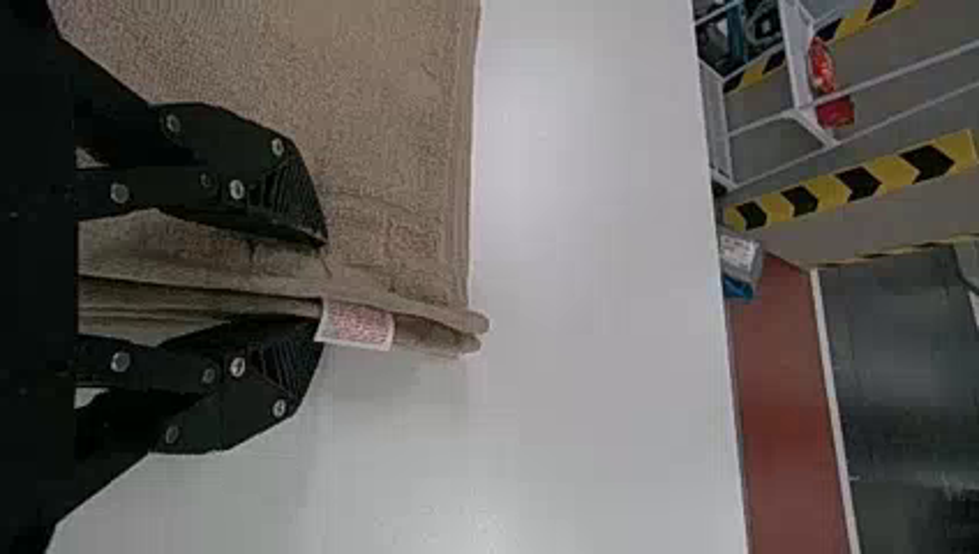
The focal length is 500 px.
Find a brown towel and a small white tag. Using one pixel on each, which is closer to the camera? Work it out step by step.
Brown towel: pixel (345, 72), depth ≈ 24.6 cm
Small white tag: pixel (354, 326), depth ≈ 20.4 cm
Depths: 20.4 < 24.6
Answer: small white tag
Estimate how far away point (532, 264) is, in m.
0.294
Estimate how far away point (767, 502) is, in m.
1.908
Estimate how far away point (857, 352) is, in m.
2.837
